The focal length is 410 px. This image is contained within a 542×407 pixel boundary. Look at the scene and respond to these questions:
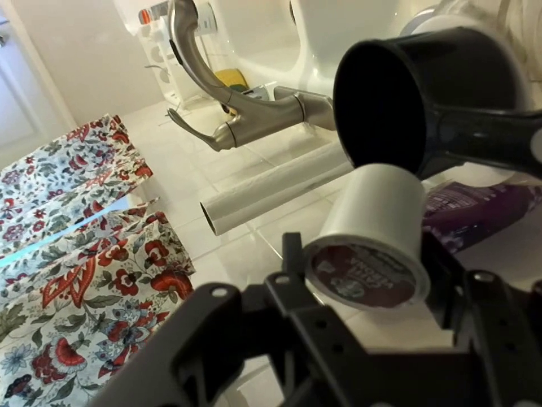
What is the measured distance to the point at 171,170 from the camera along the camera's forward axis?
2.841 feet

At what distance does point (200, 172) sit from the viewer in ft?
2.645

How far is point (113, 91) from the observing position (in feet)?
4.850

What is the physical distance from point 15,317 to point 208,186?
0.415 metres

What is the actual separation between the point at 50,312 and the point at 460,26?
1.200 feet

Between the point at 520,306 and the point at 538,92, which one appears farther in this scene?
the point at 538,92

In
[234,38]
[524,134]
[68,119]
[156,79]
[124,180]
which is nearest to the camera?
[524,134]

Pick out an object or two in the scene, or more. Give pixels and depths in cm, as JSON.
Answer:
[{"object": "cup", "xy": [463, 73], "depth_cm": 18.7}, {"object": "coffee pod", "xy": [379, 209], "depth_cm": 14.2}]

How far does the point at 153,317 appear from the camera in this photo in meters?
0.346

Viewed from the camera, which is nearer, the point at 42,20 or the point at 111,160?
the point at 111,160

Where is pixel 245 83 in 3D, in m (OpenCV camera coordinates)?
(-0.062, -0.301, 1.043)

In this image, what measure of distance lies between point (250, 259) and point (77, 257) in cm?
18.7

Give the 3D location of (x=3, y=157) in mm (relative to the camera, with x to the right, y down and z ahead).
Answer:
(-743, -128, 1182)

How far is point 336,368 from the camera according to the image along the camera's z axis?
0.081 m

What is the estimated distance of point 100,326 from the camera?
1.143 feet

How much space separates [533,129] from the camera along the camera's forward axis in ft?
0.442

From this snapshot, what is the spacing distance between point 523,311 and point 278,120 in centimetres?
66.6

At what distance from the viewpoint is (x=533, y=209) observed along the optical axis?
0.400m
